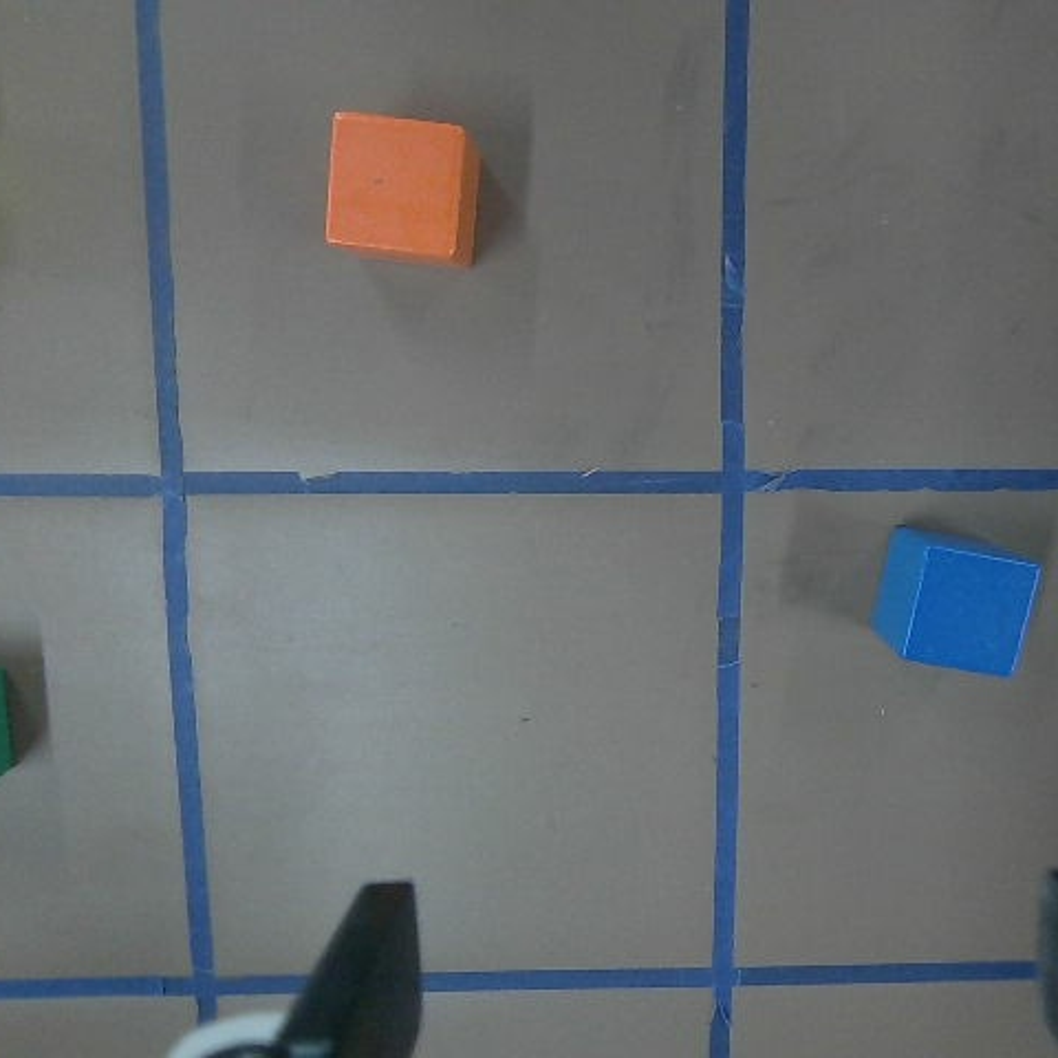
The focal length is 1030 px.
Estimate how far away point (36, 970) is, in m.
0.479
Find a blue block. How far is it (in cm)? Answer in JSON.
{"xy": [957, 596], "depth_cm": 41.8}
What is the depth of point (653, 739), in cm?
47.2
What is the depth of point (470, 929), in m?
0.483
